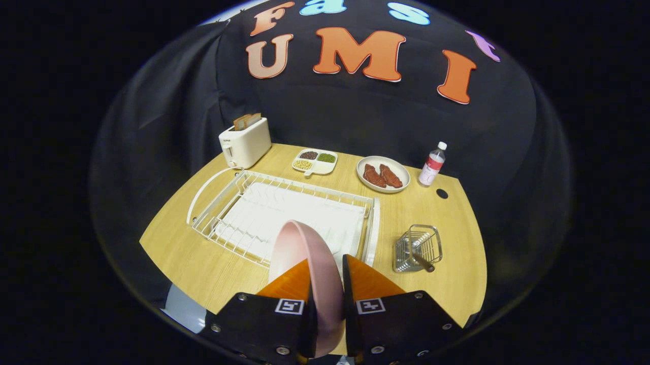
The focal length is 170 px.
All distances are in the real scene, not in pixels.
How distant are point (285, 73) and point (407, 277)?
0.904 metres

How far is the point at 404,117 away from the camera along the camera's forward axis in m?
0.540

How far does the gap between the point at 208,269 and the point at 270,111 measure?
2.578ft

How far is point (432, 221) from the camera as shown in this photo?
403 millimetres

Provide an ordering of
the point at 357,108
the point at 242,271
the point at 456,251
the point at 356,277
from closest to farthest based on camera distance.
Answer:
the point at 356,277 → the point at 242,271 → the point at 456,251 → the point at 357,108

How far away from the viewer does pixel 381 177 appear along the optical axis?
533mm

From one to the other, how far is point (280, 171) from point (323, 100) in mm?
379

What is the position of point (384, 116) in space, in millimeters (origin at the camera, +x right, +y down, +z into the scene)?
(212, -326, 566)

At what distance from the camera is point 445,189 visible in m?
0.511

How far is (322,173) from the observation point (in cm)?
54.2

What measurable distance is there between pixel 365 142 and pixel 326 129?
0.183 m

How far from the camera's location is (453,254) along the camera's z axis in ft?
1.020

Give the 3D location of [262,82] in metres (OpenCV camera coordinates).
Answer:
(-0.322, -0.580, 0.583)

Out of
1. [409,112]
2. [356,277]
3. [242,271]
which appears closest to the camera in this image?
[356,277]

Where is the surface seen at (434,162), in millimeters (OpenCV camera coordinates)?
(330, -95, 448)

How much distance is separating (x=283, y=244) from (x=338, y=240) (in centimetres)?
17.8

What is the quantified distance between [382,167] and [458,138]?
381 millimetres

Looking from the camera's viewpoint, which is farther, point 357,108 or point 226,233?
point 357,108

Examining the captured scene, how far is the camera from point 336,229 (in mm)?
376

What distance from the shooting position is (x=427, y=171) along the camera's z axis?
1.574 ft

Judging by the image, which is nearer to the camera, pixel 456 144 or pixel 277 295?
pixel 277 295

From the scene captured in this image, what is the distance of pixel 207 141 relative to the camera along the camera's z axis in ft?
2.391

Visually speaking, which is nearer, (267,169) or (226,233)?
(226,233)
